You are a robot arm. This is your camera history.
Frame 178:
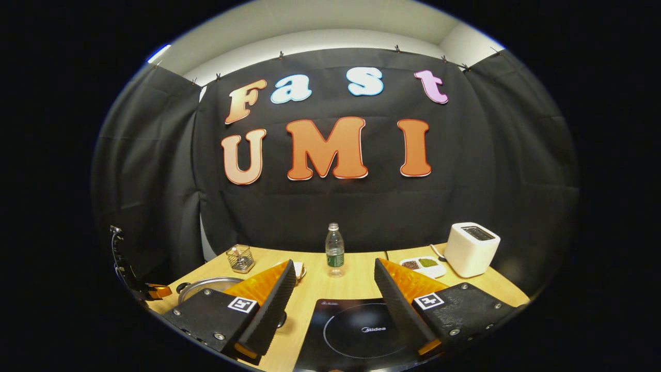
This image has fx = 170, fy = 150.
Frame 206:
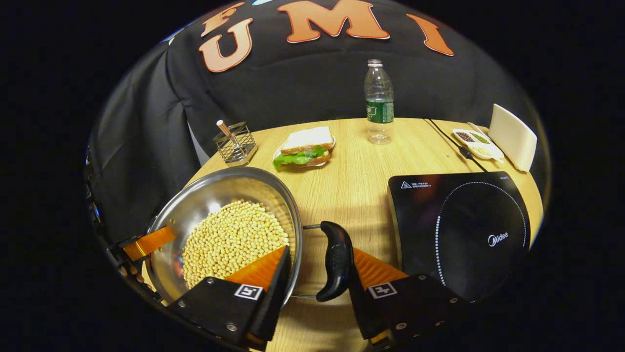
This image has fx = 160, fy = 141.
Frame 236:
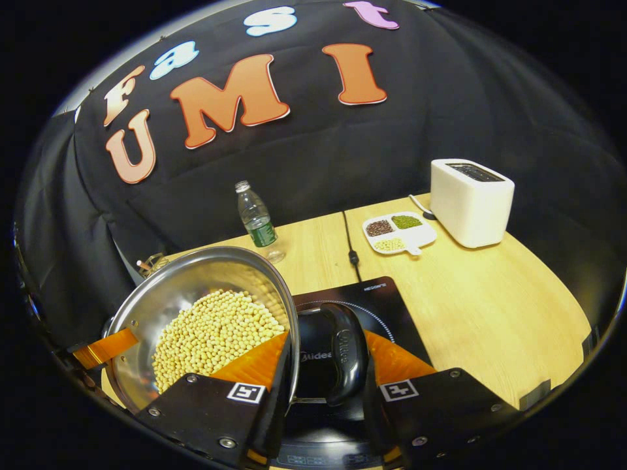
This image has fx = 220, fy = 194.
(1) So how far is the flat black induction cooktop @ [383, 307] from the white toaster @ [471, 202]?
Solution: 10.4in.
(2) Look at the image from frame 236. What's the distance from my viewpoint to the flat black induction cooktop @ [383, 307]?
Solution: 11.3in.
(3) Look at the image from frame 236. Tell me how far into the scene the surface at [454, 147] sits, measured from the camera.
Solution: 23.3in.
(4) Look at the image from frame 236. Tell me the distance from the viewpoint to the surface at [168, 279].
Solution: 8.8in.
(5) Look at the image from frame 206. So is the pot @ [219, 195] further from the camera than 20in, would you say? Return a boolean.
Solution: False
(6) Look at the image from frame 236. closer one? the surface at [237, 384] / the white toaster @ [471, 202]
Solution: The surface at [237, 384].
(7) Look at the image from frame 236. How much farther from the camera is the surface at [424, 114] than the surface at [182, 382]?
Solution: 18.6in.
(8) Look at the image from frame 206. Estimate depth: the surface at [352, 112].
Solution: 24.6in.
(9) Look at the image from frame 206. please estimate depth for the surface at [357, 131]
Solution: 17.2in.
